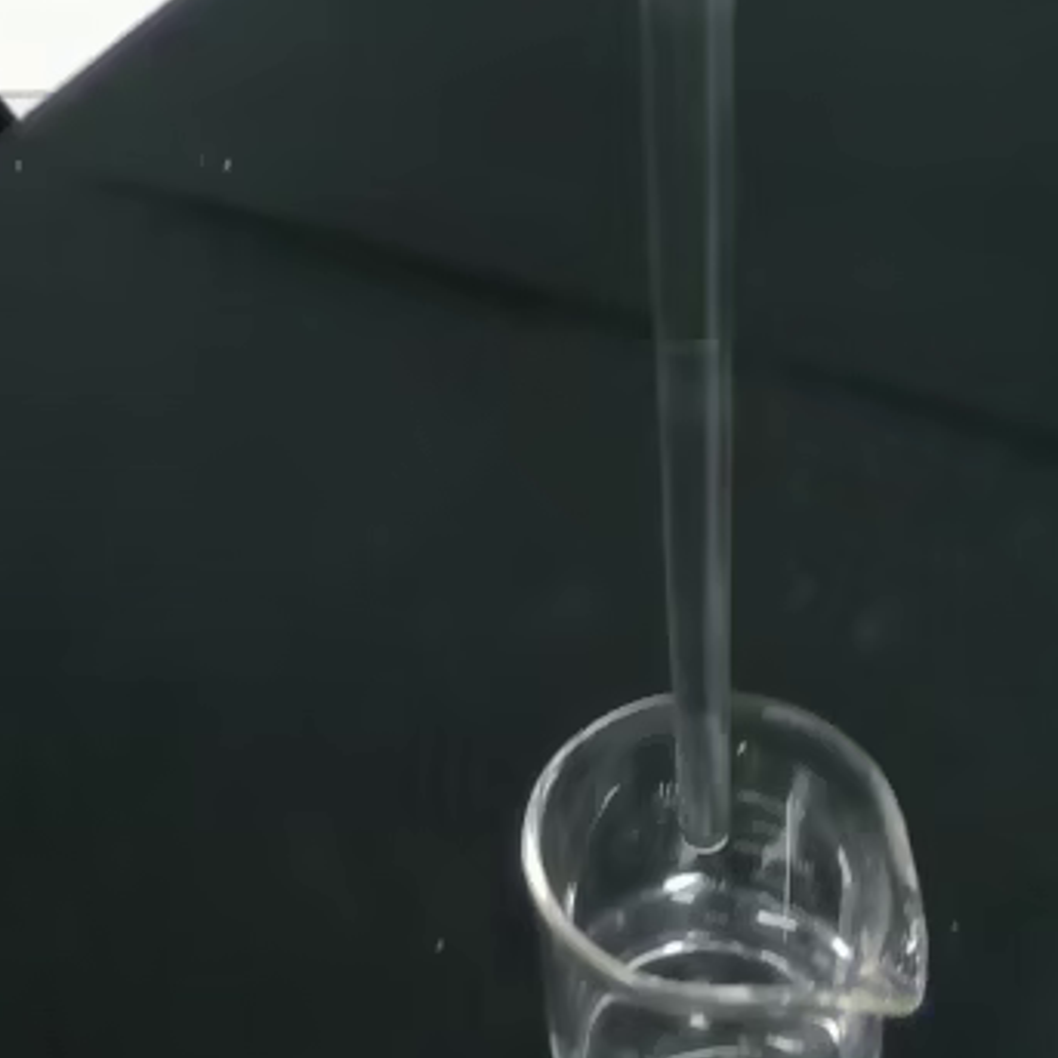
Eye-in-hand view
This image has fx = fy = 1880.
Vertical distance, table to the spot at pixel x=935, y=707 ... 0 centimeters
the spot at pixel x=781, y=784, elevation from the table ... 8 centimeters
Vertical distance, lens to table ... 38 centimeters
